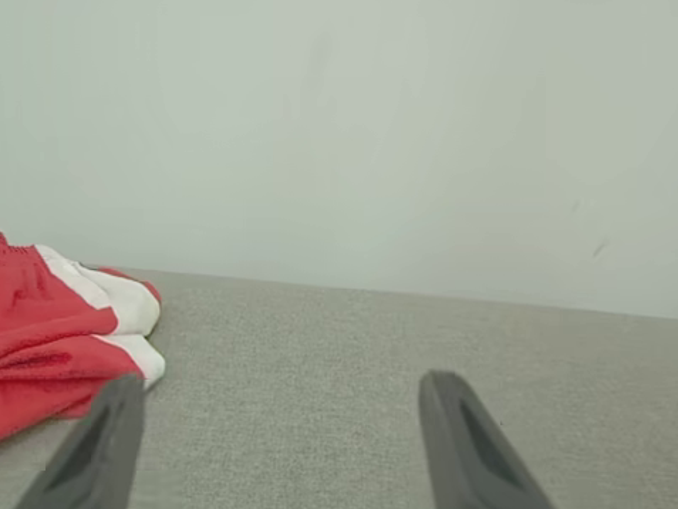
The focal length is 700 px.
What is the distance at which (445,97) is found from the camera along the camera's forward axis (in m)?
0.598

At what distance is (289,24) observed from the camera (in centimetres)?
57.7

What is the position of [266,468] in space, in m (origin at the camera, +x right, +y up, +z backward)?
(-0.028, -0.087, -0.269)

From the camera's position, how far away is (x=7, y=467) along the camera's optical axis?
25.4cm

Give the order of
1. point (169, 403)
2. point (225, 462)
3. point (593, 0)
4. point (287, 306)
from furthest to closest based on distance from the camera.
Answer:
point (593, 0) > point (287, 306) > point (169, 403) > point (225, 462)

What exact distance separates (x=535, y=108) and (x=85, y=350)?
1.442 ft

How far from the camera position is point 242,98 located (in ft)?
1.939

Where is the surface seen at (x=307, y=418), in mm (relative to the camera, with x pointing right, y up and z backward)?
(-13, -74, -304)

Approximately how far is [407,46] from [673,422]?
1.195 ft

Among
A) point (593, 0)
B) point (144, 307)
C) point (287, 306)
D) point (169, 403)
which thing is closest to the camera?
point (169, 403)

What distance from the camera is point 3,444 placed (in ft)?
0.871

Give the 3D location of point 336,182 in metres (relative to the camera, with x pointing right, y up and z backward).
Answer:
(-0.002, 0.060, -0.615)

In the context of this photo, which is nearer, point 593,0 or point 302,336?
point 302,336

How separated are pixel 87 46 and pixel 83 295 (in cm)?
28.9

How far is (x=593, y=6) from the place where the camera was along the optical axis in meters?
0.582

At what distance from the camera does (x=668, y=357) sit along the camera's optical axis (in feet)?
1.357

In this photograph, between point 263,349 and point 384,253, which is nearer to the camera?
point 263,349

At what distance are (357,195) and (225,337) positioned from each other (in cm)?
27.6

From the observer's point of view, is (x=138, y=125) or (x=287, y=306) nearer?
(x=287, y=306)

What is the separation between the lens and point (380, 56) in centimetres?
58.6

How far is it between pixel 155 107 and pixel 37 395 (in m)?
0.362

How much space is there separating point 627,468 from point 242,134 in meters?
0.414

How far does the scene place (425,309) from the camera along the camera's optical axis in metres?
0.439
